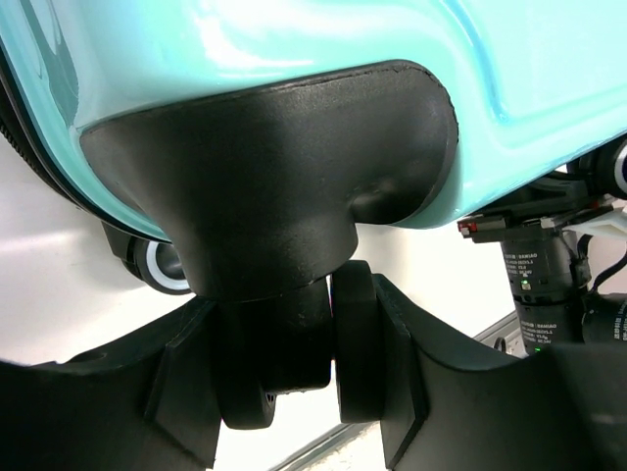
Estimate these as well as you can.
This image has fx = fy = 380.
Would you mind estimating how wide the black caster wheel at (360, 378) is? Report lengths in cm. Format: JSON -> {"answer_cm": 1.3}
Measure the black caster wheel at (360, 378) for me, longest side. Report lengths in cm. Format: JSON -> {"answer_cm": 4.7}
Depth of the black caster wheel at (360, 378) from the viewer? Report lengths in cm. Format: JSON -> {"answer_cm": 10.5}
